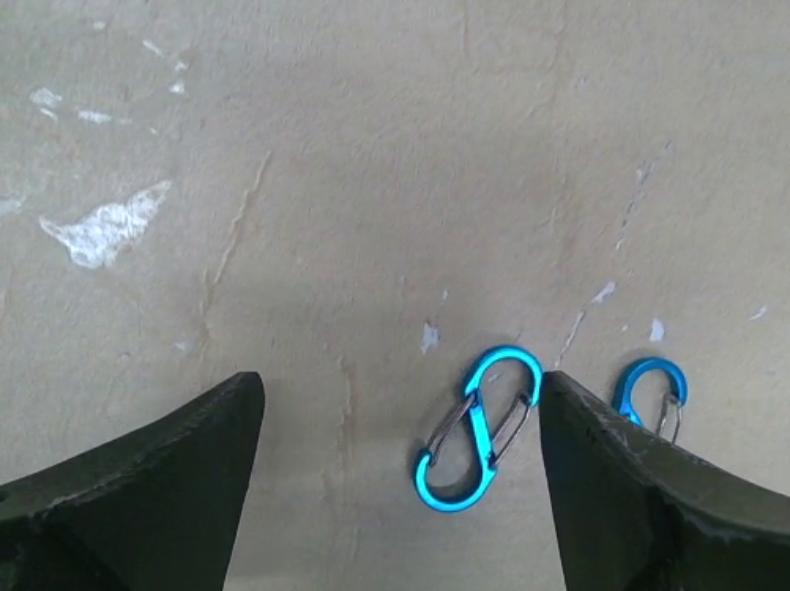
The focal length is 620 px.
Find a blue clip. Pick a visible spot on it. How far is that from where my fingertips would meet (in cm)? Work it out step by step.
Where the fingertips would meet: pixel (399, 386), depth ~ 14.8 cm
Blue clip: pixel (473, 407), depth ~ 17.3 cm
Forward = object depth - fingertip depth = 17.3 - 14.8 = 2.5 cm
Right of the fingertips ~ 1.9 cm
Down from the fingertips ~ 1.0 cm
Total distance = sqrt(forward**2 + right**2 + down**2) = sqrt(2.5**2 + 1.9**2 + 1.0**2) = 3.3 cm
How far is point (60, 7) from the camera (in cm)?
14.3
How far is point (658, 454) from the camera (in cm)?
9.2
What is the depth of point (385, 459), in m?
0.17
